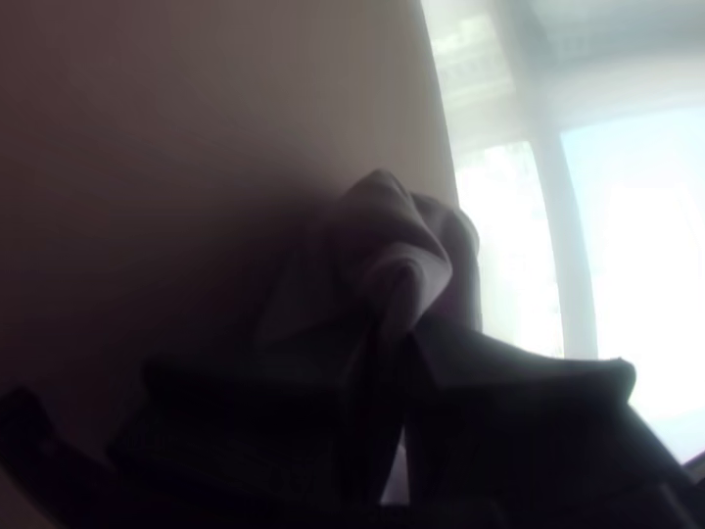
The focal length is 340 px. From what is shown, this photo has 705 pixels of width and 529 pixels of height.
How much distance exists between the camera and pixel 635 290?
378 mm

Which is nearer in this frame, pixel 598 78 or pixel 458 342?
pixel 458 342

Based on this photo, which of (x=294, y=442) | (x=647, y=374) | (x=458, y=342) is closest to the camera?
(x=294, y=442)

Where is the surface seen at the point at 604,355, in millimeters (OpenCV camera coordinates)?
(380, 155, 400)

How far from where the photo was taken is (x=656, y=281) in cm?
35.8

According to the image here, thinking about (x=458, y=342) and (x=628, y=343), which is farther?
(x=628, y=343)

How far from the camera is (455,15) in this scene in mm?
536

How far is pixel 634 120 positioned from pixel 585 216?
20.2 cm

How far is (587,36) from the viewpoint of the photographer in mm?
410

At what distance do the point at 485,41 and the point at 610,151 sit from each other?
1.058 ft

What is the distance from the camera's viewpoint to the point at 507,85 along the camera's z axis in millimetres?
493

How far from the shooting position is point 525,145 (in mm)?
478

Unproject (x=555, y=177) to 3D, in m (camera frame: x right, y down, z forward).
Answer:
(0.322, -0.133, 0.453)

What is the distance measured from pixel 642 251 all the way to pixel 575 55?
37.7cm

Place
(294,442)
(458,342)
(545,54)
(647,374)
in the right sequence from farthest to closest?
(545,54) > (647,374) > (458,342) > (294,442)

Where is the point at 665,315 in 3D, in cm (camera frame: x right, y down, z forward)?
(47.2, 10.0, 34.5)

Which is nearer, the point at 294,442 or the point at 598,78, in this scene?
the point at 294,442

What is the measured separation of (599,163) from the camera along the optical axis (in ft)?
1.36

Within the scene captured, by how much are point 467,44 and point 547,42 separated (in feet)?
0.54

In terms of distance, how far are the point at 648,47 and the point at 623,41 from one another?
5.7 cm

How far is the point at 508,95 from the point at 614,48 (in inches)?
10.04

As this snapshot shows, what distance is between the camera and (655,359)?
349mm

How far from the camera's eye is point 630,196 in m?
0.39
